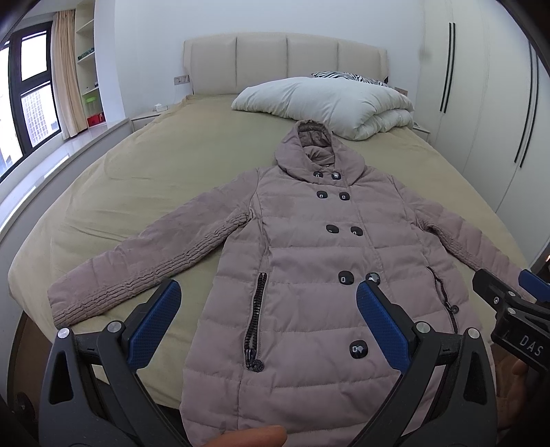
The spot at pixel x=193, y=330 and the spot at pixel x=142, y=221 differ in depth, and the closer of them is the spot at pixel x=193, y=330.
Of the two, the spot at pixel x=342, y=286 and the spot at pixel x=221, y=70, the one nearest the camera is the spot at pixel x=342, y=286.
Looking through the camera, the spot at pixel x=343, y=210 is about 49.5 centimetres away.
